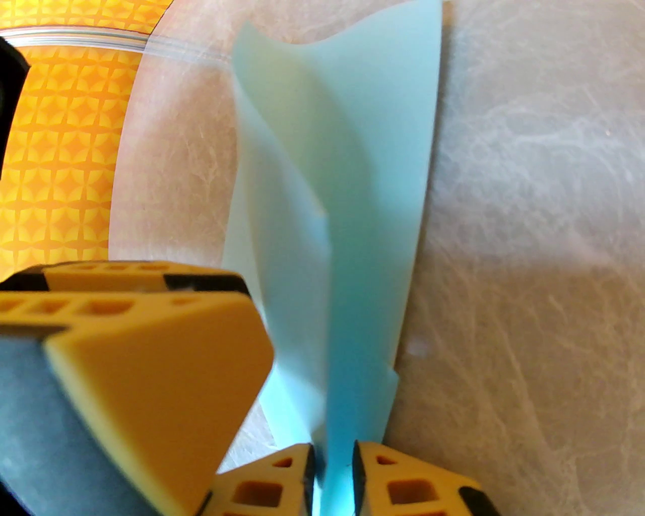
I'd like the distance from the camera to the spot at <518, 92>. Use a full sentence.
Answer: The distance between the lens and the spot at <518, 92> is 0.059 meters.
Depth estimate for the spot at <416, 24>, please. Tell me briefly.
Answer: The spot at <416, 24> is at a depth of 0.072 meters.
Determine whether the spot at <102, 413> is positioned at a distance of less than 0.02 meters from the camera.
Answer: No
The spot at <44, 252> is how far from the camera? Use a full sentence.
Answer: Looking through the camera, the spot at <44, 252> is about 0.447 meters away.
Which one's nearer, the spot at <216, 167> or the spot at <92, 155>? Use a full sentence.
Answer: In the comparison between the spot at <216, 167> and the spot at <92, 155>, the closer to the camera is the spot at <216, 167>.
